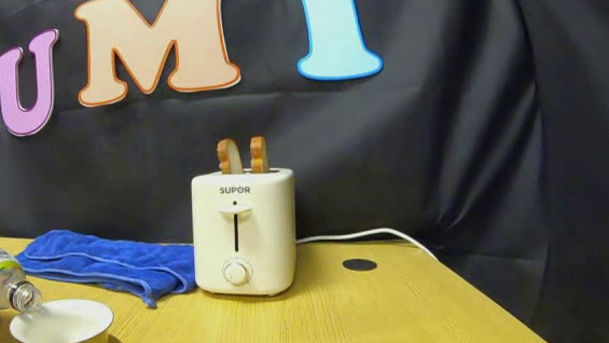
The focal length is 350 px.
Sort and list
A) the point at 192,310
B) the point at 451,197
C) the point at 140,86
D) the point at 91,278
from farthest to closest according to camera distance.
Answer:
the point at 140,86, the point at 451,197, the point at 91,278, the point at 192,310

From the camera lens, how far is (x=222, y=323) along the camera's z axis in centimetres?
32.8

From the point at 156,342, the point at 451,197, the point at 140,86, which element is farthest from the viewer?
the point at 140,86

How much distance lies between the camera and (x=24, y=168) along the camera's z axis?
70.3cm

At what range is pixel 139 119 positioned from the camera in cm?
69.9

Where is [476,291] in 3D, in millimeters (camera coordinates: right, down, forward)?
(245, 170, 401)

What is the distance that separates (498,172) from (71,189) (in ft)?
3.205

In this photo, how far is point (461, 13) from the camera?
23.94 inches

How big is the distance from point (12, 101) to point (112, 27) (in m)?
0.395

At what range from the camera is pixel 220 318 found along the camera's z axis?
1.114 feet

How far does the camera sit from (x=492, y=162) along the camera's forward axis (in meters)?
0.625

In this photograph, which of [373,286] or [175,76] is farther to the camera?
[175,76]

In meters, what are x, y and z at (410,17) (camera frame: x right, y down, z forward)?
(0.239, -0.366, 0.637)

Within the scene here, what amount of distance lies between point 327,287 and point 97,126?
651 mm

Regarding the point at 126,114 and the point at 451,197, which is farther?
the point at 126,114

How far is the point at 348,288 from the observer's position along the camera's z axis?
440 mm

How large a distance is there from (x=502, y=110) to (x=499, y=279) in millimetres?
398

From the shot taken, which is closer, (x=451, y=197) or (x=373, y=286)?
(x=373, y=286)

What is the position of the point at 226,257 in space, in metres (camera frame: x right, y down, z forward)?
(-0.093, 0.119, 0.398)

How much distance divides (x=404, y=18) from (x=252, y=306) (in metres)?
0.670

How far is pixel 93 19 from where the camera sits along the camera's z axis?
668 mm

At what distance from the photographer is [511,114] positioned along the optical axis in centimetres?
61.0

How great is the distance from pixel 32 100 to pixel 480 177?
1093 mm
